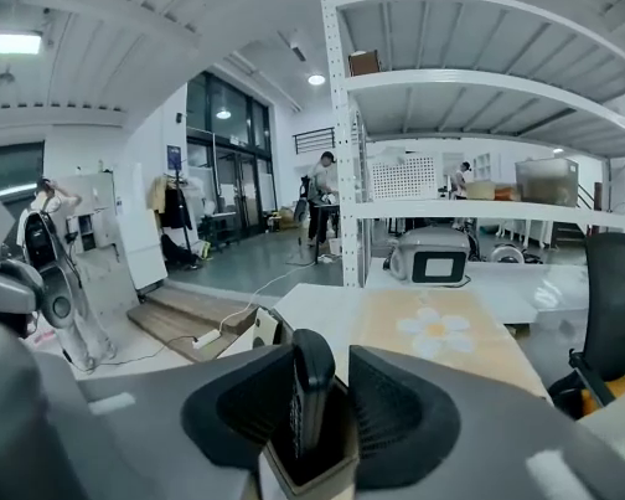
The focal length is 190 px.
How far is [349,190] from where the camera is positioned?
577 mm

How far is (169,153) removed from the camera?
2.67m

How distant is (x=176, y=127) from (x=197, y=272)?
2.72 metres

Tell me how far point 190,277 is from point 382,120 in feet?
9.08

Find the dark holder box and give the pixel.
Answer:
(308, 489)

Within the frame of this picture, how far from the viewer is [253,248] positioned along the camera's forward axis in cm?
362.9

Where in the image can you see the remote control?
(308,410)

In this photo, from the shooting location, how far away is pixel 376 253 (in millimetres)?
2547

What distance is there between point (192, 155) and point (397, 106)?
170.23 inches

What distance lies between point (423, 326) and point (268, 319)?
0.36 metres

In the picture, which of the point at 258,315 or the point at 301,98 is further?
the point at 301,98

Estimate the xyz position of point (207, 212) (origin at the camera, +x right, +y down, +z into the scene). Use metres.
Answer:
(-2.089, -0.746, 3.481)

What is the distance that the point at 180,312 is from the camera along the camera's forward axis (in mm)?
1709

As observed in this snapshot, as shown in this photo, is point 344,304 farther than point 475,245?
No

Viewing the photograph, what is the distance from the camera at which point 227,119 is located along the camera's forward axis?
13.534 feet

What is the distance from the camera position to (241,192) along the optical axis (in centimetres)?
469.1

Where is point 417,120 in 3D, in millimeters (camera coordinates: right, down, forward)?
(517, -654, 760)

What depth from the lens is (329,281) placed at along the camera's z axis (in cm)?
181.8

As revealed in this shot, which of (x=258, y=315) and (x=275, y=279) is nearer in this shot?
(x=258, y=315)
